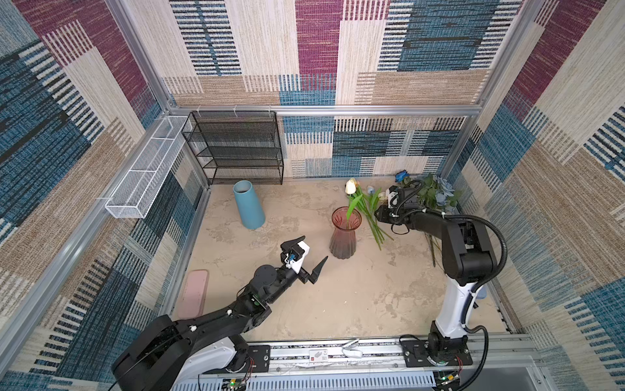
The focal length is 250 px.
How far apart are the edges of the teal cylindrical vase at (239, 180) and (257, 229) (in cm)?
23.8
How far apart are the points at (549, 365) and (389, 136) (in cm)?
94.1
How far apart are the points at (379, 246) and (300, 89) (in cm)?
68.3
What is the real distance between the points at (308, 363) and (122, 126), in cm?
89.9
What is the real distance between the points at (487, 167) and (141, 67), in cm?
129.5
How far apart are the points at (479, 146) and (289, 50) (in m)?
0.831
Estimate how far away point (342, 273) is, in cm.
94.3
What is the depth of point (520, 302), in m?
0.821
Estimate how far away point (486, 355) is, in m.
0.727
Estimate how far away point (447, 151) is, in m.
1.183
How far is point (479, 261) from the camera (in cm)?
54.4
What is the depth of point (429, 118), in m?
1.047
